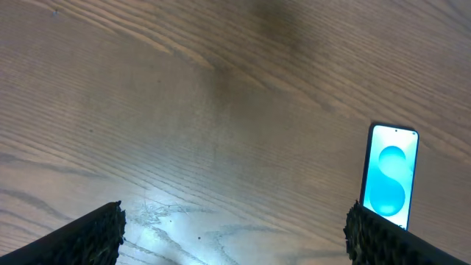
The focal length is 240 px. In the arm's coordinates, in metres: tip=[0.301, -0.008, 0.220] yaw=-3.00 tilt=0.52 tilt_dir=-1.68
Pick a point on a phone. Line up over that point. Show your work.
Phone: pixel (393, 140)
Going straight down, the gripper lands at: (212, 165)
Error right in the image ≈ 0.261 m
Error up in the image ≈ 0.036 m
Image right, in the arm's axes = (cos(yaw), sin(yaw)) = (cos(-3.00), sin(-3.00)) = (-0.990, -0.141)
Image up, in the arm's axes = (-sin(yaw), cos(yaw)) = (0.141, -0.990)
Move = error right × image right + error up × image up = 0.261 × (-0.990, -0.141) + 0.036 × (0.141, -0.990) = (-0.253, -0.072) m
Goal = tip + move = (0.301, -0.008) + (-0.253, -0.072) = (0.048, -0.080) m
Distance to move = √((-0.253)² + (-0.072)²) = 0.263 m
Already lined up (within 0.02 m)? 0.263 ≥ 0.02, so no
